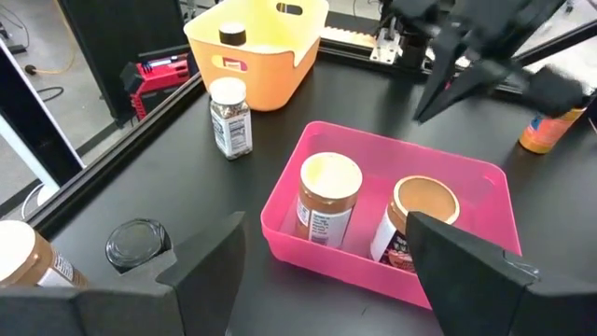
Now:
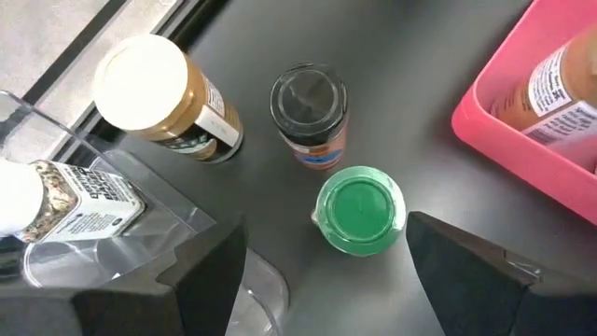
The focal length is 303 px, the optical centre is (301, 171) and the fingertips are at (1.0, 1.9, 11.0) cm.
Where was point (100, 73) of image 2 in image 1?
out of view
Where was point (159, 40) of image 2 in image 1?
[14, 222]
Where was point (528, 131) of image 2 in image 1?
[310, 238]
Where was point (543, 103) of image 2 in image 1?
[303, 217]
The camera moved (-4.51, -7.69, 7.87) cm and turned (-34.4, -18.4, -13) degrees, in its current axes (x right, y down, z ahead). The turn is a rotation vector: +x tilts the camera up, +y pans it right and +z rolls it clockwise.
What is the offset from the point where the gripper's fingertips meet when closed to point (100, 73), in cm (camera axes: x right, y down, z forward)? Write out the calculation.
In image 1: out of view, so can't triangulate
Depth by eye ≈ 17.6 cm
Right of the camera = (x - centre x) · depth / focal length = (100 - 301) · 17.6 / 303 = -11.7 cm
Down from the camera = (y - centre y) · depth / focal length = (73 - 171) · 17.6 / 303 = -5.7 cm
Offset = (right, down, depth) - fingertips = (-11.7, -5.7, 17.6) - (1.0, 1.9, 11.0) = (-12.7, -7.6, 6.6) cm
Between the fingers? no
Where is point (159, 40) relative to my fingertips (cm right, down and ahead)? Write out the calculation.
In image 1: (14, 222)
Lens distortion: small
Without the rotation = (14, 222) rotated by (34.4, 18.4, 13) degrees = (152, -13)
Disparity in y = -13 - 40 = -53 px
Pixels from centre = -13 - 171 = -184 px
Depth = (focal length · move down - pixels from centre · move ahead) / disparity = (303 · (-7.69) - (-184) · 7.87) / (-53) = (-2330.07 - (-1448.08)) / (-53) = -881.99 / (-53) = 16.6 cm
Right of the camera = (x - centre x) · depth / focal length = (159 - 301) · 16.6 / 303 = -7.8 cm
Down from the camera = (y - centre y) · depth / focal length = (40 - 171) · 16.6 / 303 = -7.2 cm
Offset = (right, down, depth) - fingertips = (-7.8, -7.2, 16.6) - (1.0, 1.9, 11.0) = (-8.8, -9.1, 5.6) cm
Between the fingers? no
